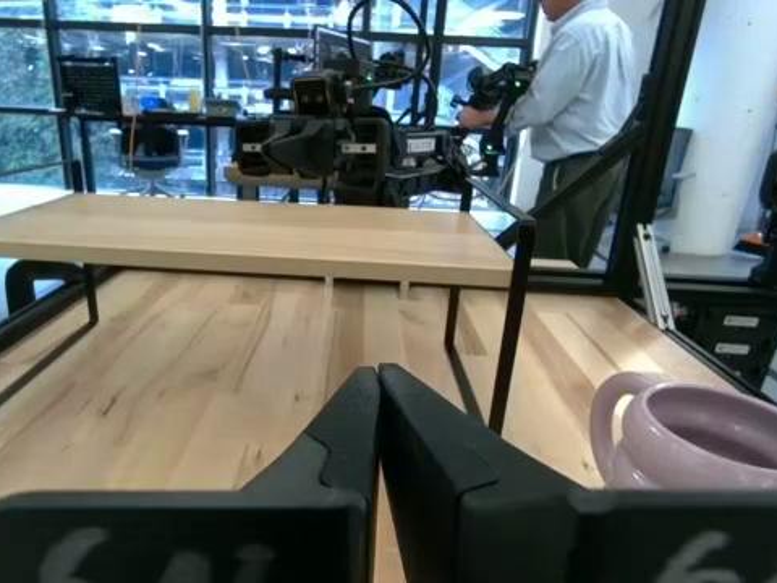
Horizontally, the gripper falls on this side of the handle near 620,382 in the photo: left
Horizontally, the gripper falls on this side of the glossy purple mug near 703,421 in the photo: left
